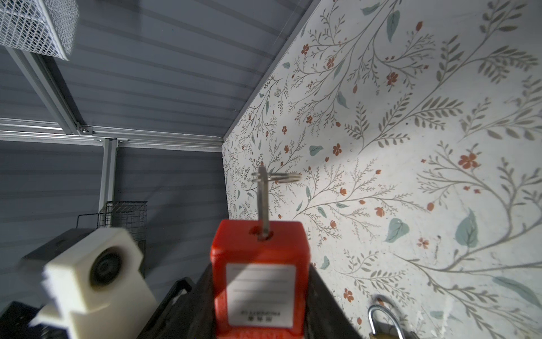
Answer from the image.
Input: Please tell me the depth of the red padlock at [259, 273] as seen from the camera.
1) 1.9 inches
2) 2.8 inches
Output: 2) 2.8 inches
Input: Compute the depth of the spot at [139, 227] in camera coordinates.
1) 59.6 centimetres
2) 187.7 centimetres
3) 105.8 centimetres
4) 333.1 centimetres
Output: 1) 59.6 centimetres
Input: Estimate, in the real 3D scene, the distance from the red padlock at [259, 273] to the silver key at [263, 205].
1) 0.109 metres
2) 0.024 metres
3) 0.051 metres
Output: 2) 0.024 metres
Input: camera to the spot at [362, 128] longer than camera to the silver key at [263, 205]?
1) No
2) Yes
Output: 2) Yes
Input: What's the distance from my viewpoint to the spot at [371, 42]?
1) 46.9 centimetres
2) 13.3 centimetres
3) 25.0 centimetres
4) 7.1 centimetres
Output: 3) 25.0 centimetres
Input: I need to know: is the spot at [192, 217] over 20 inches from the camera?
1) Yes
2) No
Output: 1) Yes
